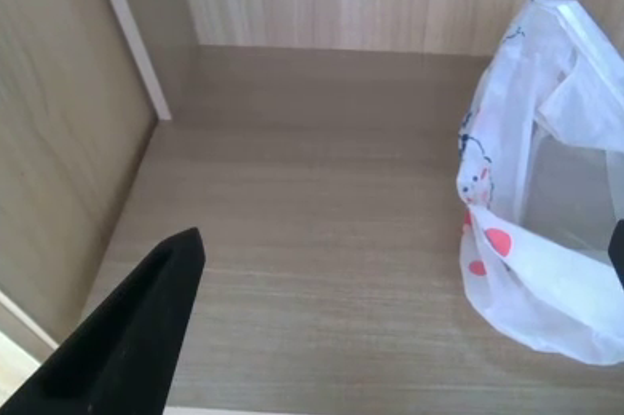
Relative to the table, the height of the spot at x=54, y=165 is 83 mm.
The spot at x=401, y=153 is 0 mm above the table.
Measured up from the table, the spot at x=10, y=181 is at 110 mm.
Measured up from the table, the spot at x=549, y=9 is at 130 mm.
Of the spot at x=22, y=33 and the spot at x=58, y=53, the spot at x=22, y=33 is higher.
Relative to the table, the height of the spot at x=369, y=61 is 0 mm.
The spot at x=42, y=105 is 126 mm above the table.
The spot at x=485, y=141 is 79 mm above the table.
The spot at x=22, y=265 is 58 mm above the table.
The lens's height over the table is 404 mm.
